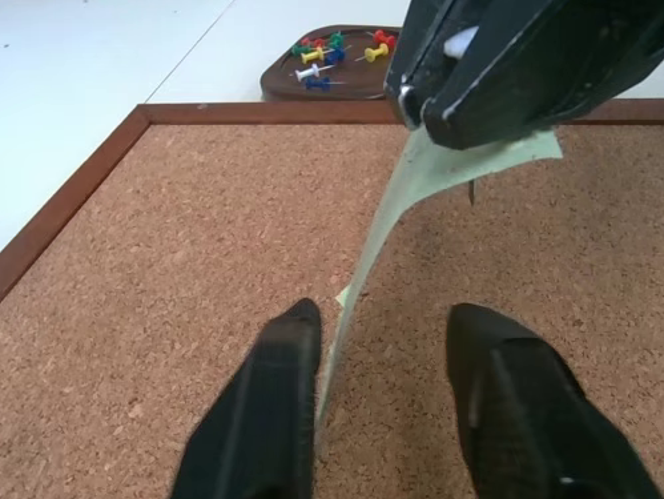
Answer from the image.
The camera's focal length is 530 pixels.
Find the depth of the dark brown tray @ (x=274, y=87). No need to be exact.
=> 293 millimetres.
Tell me if pixel (x=254, y=355) is beyond 60 millimetres from the camera. Return a boolean.
=> True
between pixel (x=85, y=139) and pixel (x=510, y=113) which is further from camera
=> Pixel (x=85, y=139).
Estimate the distance from the camera to pixel (x=100, y=214). No need to be exact.
=> 229 millimetres.
What distance separates pixel (x=214, y=72) from the camera? No need to be exact.
=> 342 millimetres.
How far away does pixel (x=190, y=177) sit from the point where this was shot? No need to be exact.
=> 240 millimetres.
If I'm looking through this camera, how far away is pixel (x=320, y=178)? No need to be exact.
=> 223 millimetres.
